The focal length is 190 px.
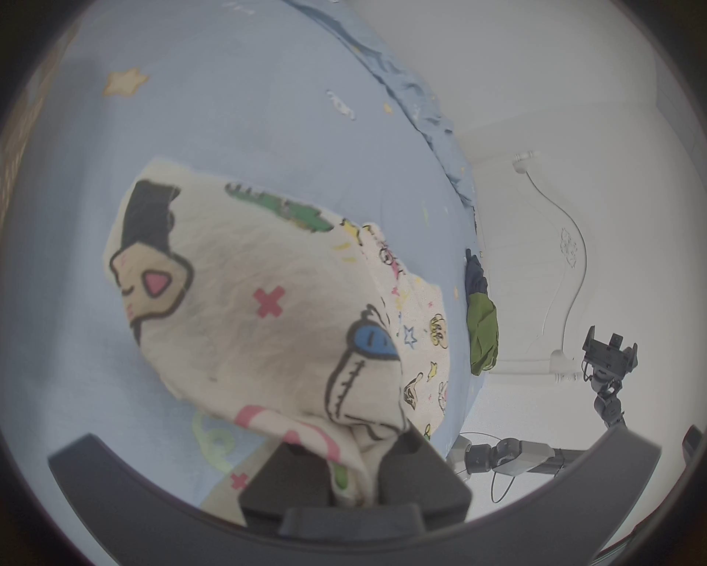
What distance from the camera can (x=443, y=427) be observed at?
1.108 ft

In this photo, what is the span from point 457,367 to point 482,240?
0.965 metres

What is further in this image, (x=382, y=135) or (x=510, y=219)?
(x=510, y=219)

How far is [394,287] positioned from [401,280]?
1.7 centimetres

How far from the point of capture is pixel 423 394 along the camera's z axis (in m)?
0.167

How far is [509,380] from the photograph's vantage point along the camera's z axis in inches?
31.22

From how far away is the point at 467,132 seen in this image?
1.268 meters

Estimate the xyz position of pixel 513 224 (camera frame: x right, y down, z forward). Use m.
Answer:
(0.985, -0.360, 0.925)

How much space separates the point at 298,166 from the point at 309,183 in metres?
0.017

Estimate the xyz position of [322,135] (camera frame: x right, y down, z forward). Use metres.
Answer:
(-0.031, -0.147, 0.161)

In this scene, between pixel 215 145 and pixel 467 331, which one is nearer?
pixel 215 145

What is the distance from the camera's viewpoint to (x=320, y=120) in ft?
0.532

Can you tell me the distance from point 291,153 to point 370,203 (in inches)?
4.11

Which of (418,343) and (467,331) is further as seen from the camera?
(467,331)

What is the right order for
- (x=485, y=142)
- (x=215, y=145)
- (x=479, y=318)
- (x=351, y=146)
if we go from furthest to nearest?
(x=485, y=142) > (x=479, y=318) > (x=351, y=146) > (x=215, y=145)

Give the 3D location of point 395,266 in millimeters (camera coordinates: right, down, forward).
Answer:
(38, -15, 166)

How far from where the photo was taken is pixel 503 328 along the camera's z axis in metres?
0.900

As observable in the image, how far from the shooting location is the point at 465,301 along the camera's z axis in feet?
1.838

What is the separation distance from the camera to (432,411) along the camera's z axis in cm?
17.7

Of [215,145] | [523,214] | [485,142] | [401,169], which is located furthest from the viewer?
[485,142]

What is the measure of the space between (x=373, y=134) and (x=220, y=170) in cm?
24.0

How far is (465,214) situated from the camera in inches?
32.61

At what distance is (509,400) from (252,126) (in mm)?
1301
